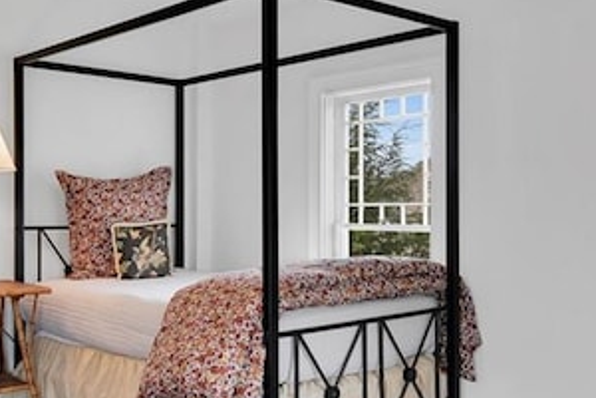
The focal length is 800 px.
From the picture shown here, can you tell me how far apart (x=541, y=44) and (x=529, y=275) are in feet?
3.12

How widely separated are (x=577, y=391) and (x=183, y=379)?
1560 mm

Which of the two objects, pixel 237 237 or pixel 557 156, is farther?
pixel 237 237

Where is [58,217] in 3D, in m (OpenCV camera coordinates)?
(-1.31, 0.10, 4.37)

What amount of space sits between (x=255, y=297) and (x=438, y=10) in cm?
173

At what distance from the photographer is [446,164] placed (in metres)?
3.49

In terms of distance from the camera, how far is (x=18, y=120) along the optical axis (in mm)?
4104

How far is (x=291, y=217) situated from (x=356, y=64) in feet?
2.99

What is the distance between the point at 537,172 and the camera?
10.9 ft

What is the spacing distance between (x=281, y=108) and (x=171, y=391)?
206cm

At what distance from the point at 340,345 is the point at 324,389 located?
0.17 m

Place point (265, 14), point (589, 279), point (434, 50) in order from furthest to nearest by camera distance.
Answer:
point (434, 50) > point (589, 279) > point (265, 14)

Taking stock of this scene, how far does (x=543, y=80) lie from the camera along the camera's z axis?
10.8 feet

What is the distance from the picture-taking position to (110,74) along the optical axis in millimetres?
4354

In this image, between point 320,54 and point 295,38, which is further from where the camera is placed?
point 295,38

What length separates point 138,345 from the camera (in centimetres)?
329

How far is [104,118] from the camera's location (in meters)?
4.58

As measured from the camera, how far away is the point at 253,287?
9.15 feet

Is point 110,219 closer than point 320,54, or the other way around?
point 320,54

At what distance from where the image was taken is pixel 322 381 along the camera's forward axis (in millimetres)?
2965

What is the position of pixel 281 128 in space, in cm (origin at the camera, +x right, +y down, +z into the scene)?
(-10, -40, 451)

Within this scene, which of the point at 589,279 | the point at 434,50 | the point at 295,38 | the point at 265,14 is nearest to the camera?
the point at 265,14

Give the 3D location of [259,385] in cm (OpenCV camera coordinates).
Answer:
(-13, 62, 267)
